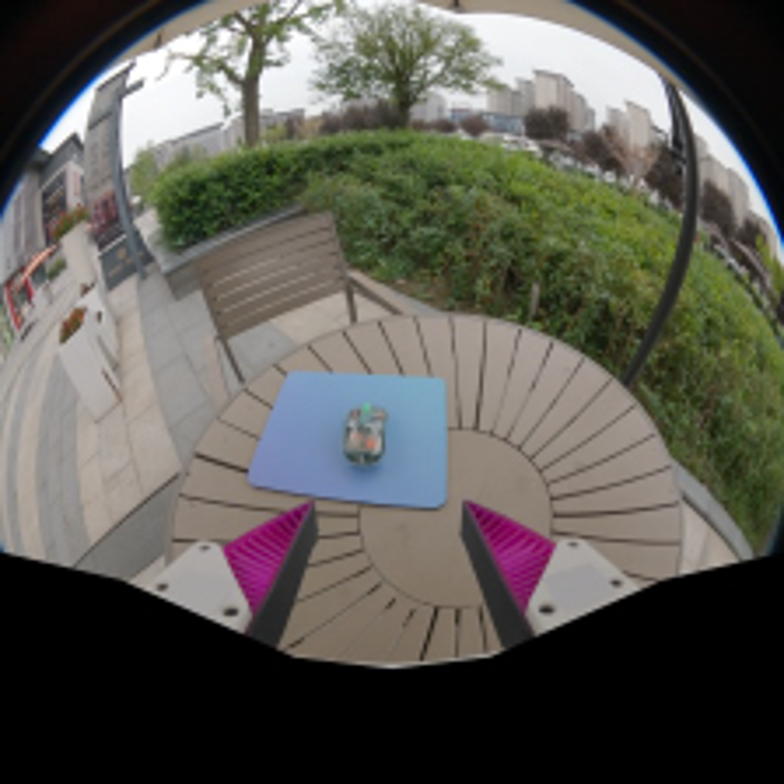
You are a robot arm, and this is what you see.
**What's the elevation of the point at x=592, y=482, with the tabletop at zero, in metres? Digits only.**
0.000

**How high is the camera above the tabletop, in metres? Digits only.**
0.357

